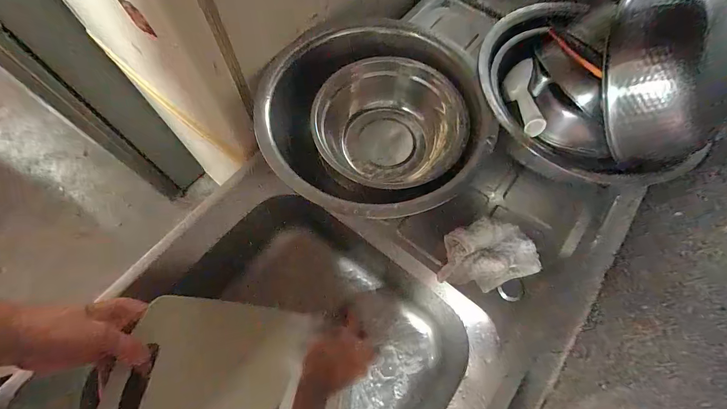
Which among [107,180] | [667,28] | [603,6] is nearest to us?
[667,28]

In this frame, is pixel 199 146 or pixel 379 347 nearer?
pixel 379 347

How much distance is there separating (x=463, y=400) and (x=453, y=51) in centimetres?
50.0

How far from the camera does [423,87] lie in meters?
0.55

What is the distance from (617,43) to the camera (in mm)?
414

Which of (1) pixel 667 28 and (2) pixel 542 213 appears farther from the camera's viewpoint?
(2) pixel 542 213

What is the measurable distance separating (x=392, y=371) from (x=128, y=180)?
1.42m

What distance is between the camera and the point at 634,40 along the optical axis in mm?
409

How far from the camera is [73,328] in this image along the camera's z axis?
335mm

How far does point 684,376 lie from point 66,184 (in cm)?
198.2

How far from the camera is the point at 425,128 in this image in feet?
1.86

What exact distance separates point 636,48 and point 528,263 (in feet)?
1.01

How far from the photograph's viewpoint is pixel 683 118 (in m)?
0.42

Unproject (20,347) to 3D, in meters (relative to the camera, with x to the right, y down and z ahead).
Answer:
(-0.335, 0.140, 0.319)

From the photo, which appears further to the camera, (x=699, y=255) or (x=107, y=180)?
(x=107, y=180)

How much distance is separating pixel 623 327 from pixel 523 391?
154 millimetres

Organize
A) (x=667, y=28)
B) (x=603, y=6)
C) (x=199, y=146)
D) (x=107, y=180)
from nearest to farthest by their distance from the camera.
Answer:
1. (x=667, y=28)
2. (x=603, y=6)
3. (x=199, y=146)
4. (x=107, y=180)

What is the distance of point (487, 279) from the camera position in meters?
0.46

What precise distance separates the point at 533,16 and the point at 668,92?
0.23 m

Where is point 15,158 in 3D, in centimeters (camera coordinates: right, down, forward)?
(-160.3, -21.1, 150.5)

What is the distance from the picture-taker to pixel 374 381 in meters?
0.57

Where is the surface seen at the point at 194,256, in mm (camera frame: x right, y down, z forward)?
(-267, 82, 518)

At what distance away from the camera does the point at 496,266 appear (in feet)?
1.47
